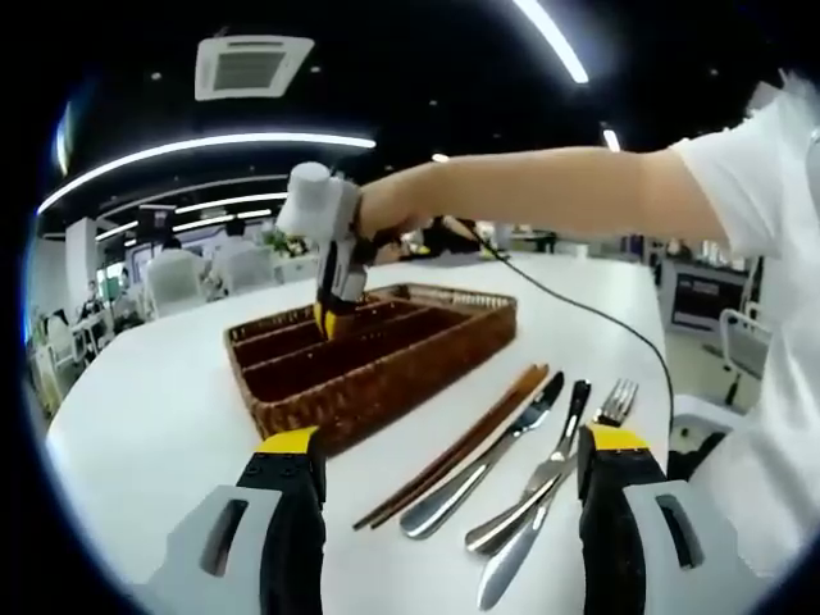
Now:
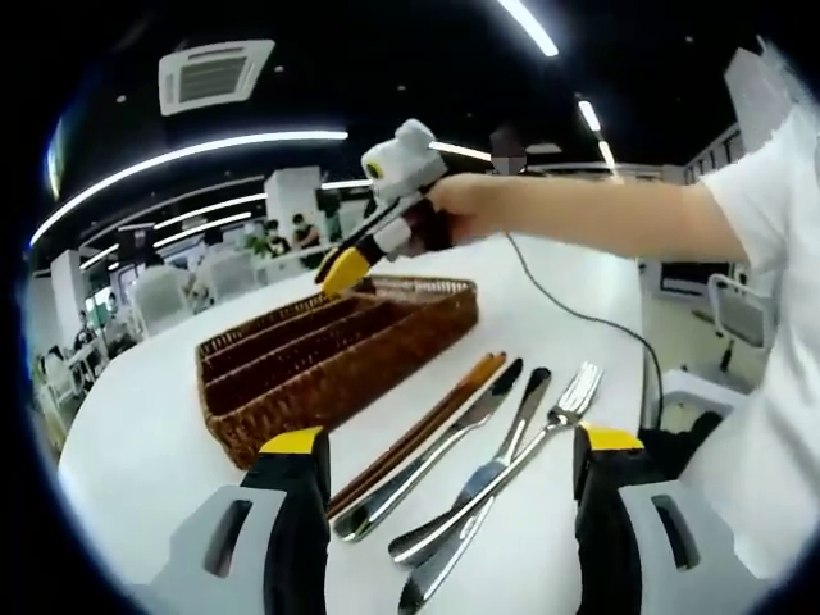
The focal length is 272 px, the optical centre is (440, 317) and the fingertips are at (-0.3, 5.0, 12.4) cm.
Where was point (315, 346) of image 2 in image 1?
[362, 343]
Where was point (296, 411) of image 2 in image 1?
[352, 404]
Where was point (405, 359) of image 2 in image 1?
[454, 364]
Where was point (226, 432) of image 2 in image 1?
[275, 419]
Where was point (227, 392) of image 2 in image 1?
[266, 380]
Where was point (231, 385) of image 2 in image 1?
[272, 372]
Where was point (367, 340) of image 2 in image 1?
[426, 340]
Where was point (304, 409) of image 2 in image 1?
[361, 402]
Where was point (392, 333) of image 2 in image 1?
[449, 337]
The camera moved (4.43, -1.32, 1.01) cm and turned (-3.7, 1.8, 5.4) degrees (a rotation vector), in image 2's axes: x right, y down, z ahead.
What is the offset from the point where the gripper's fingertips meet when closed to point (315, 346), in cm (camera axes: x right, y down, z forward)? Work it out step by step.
In image 1: (362, 343)
Lens distortion: too large to triangulate
Depth by eye ≈ 27.0 cm
Right of the camera ≈ -13.4 cm
Down from the camera ≈ 3.2 cm
Offset = (right, down, depth) - fingertips = (-13.4, 3.2, 27.0) - (-0.3, 5.0, 12.4) = (-13.1, -1.8, 14.6) cm
Would closing now pinch that exact spot? no
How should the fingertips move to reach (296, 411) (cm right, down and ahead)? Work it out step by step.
In image 1: (352, 404)
Lens distortion: too large to triangulate
Depth by eye ≈ 17.4 cm
Right of the camera ≈ -10.8 cm
Down from the camera ≈ 7.1 cm
Offset = (right, down, depth) - fingertips = (-10.8, 7.1, 17.4) - (-0.3, 5.0, 12.4) = (-10.5, 2.1, 5.0) cm
Would closing now pinch that exact spot? no
